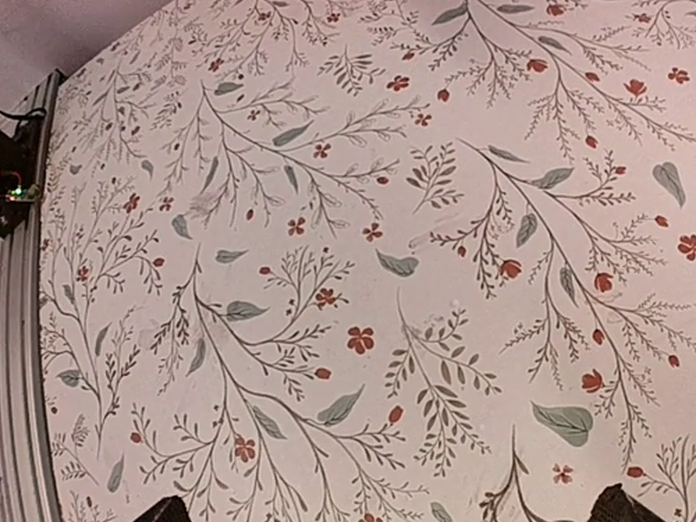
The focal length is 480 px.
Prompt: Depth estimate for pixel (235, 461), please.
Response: 26.1 centimeters

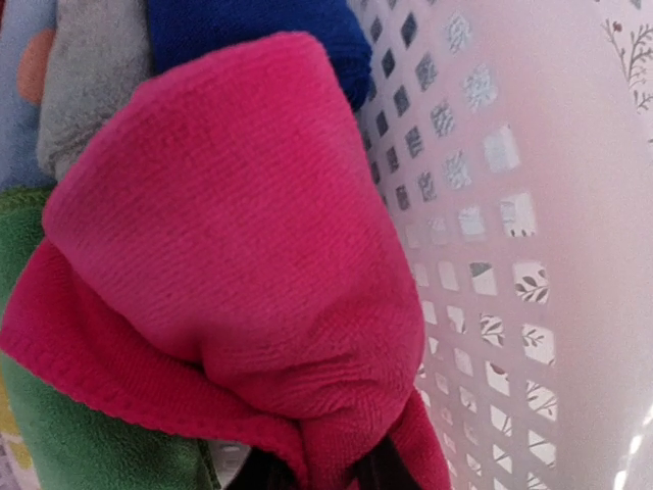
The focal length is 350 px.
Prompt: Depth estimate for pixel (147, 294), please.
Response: 6.3 centimeters

